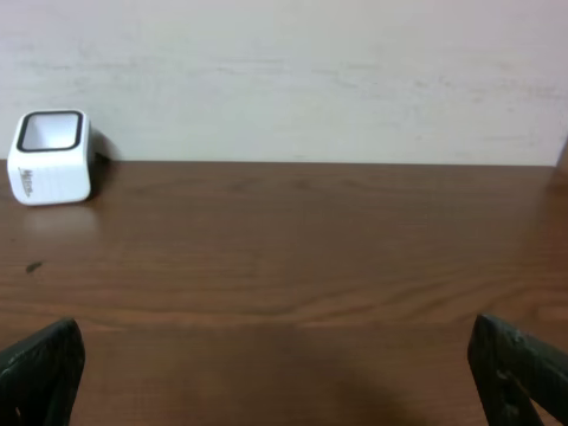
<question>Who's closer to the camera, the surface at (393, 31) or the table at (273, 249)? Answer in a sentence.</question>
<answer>I'd say the table at (273, 249).</answer>
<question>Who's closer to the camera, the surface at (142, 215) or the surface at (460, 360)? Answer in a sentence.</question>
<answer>I'd say the surface at (460, 360).</answer>
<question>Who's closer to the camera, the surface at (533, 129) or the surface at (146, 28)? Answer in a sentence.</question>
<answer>I'd say the surface at (146, 28).</answer>
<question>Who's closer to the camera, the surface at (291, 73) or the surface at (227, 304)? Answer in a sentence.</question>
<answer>I'd say the surface at (227, 304).</answer>
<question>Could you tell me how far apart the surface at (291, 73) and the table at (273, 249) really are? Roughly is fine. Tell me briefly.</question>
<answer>About 11 inches apart.</answer>
